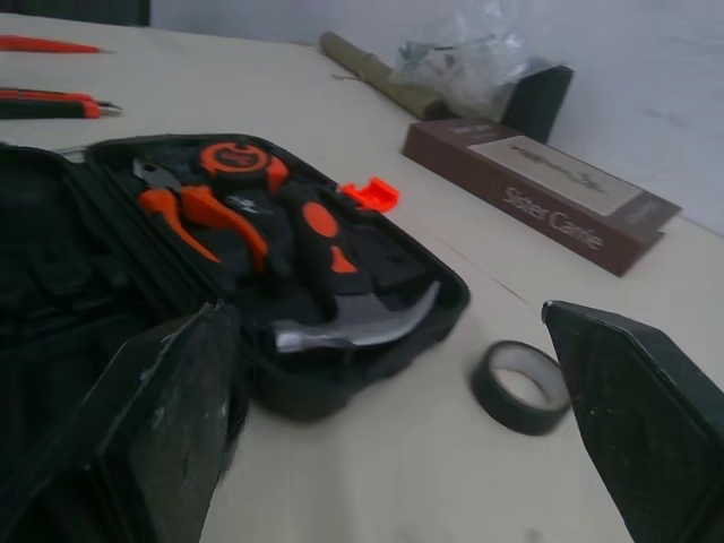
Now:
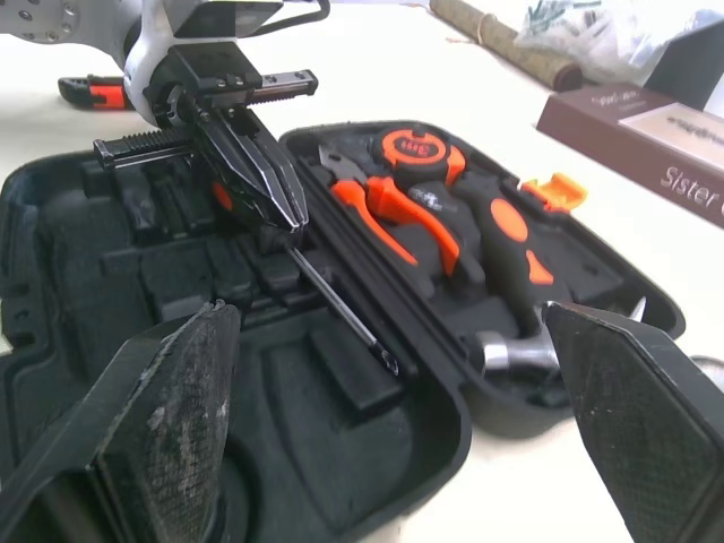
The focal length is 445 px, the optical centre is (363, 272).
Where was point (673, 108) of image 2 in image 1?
[518, 139]
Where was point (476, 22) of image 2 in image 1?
[359, 60]
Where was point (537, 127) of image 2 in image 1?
[403, 152]
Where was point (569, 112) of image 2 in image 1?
[427, 138]
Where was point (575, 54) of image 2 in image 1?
[441, 92]
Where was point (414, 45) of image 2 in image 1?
[297, 78]
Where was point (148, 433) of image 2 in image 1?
on the gripper
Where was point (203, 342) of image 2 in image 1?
on the gripper
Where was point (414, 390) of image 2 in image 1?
hidden
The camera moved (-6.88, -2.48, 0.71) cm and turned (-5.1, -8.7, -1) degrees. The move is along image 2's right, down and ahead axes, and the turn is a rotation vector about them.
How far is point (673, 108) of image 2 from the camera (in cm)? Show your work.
Match in image 1: (518, 139)
Lens distortion: small
With the camera's turn undone = (518, 139) rotated by (5.1, 8.7, 1) degrees = (608, 87)
Disparity in x = 608 − 673 = -65 px
Pixels from centre = 608 − 363 = 245 px
Depth = (focal length × move right − pixels from centre × move ahead) ÷ disparity = (445 × (-6.88) − 245 × 0.71) ÷ (-65) = (-3061.6 − 173.95) ÷ (-65) = -3235.55 ÷ (-65) = 49.8 cm
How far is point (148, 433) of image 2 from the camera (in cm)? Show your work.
Match in image 1: it moves with the camera, so can't triangulate
Depth ≈ 5.9 cm
